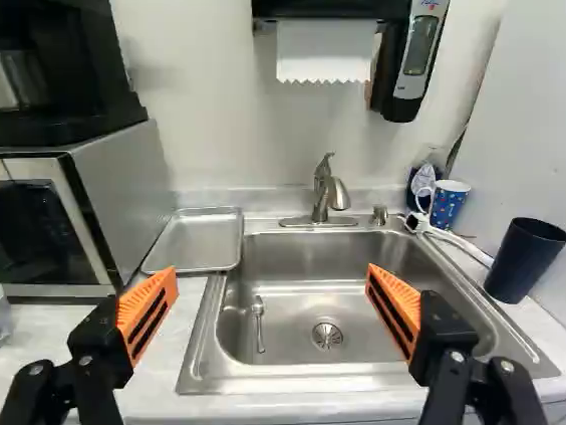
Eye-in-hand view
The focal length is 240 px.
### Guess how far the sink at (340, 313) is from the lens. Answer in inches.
29.0 inches

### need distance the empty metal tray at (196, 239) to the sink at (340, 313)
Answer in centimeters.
49.7 centimeters

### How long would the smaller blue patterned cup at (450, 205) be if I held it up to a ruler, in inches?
5.9 inches

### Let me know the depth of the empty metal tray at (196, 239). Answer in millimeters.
720 millimeters

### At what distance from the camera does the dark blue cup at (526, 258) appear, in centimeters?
44.3 centimeters

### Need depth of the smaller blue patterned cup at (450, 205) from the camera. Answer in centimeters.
68.8 centimeters

